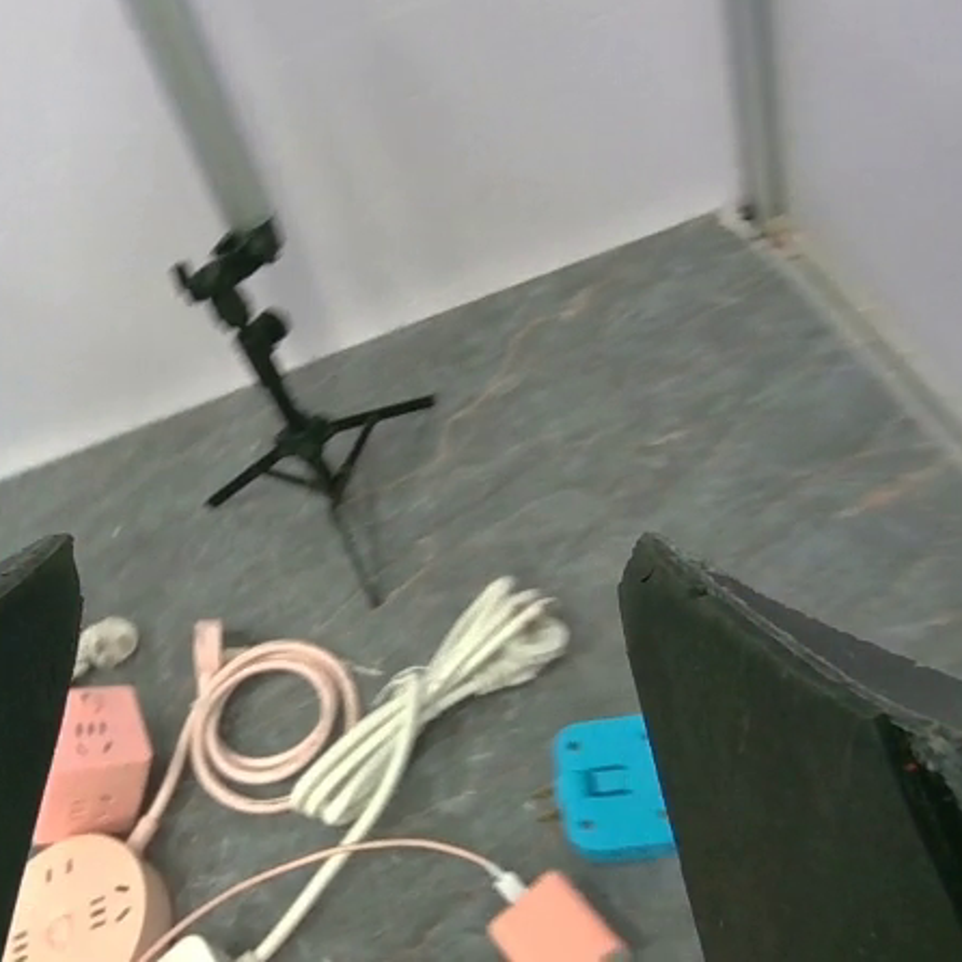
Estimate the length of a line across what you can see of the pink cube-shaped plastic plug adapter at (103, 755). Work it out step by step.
Physical size ≈ 7.9 cm
Endpoints: (84, 832), (120, 687)
Size in the image = √((120 - 84)² + (832 - 687)²) = 149 px
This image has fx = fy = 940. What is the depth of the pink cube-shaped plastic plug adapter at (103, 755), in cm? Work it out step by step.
Distance = focal length × physical size / size in the image = 940 × 7.9 / 149 = 49.8 cm
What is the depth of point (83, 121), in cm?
68.3
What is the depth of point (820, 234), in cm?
70.0
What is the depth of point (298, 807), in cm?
47.9
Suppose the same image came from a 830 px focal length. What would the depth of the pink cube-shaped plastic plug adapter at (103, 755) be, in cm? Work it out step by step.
Distance = focal length × physical size / size in the image = 830 × 7.9 / 149 = 44.0 cm
